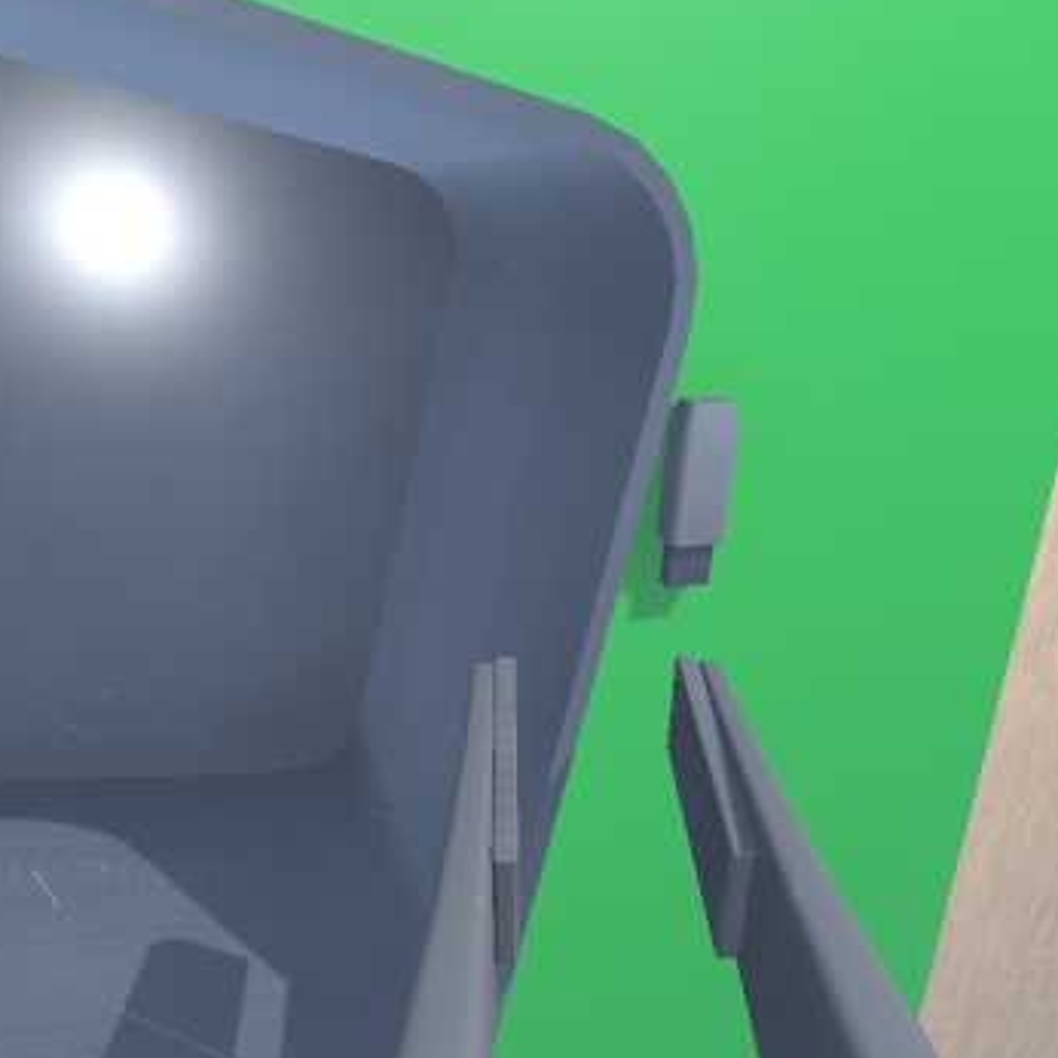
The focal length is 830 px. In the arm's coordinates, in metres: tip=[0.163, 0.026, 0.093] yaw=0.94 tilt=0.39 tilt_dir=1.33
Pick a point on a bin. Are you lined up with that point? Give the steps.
Bin: pixel (29, 527)
Spot straight below the gripper: (416, 485)
Error right in the image ~ -0.073 m
Error up in the image ~ 0.004 m
Image right, in the arm's axes = (cos(yaw), sin(yaw)) = (cos(0.94), sin(0.94)) = (0.590, 0.808)
Image up, in the arm's axes = (-sin(yaw), cos(yaw)) = (-0.808, 0.590)
Move = error right * image right + error up * image up = -0.073 * (0.590, 0.808) + 0.004 * (-0.808, 0.590) = (-0.046, -0.057) m
Goal = tip + move = (0.163, 0.026) + (-0.046, -0.057) = (0.117, -0.031) m
Length of the move = sqrt((-0.046)**2 + (-0.057)**2) = 0.073 m
Lined up (within 0.02 m)? 0.073 >= 0.02, so no
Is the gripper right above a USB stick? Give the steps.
USB stick: pixel (695, 487)
Spot straight below the gripper: (416, 485)
Error right in the image ~ 0.064 m
Error up in the image ~ -0.006 m
Image right, in the arm's axes = (cos(yaw), sin(yaw)) = (cos(0.94), sin(0.94)) = (0.590, 0.808)
Image up, in the arm's axes = (-sin(yaw), cos(yaw)) = (-0.808, 0.590)
Move = error right * image right + error up * image up = 0.064 * (0.590, 0.808) + (-0.006) * (-0.808, 0.590) = (0.043, 0.048) m
Goal = tip + move = (0.163, 0.026) + (0.043, 0.048) = (0.206, 0.074) m
Length of the move = sqrt(0.043**2 + 0.048**2) = 0.064 m
Lined up (within 0.02 m)? 0.064 >= 0.02, so no
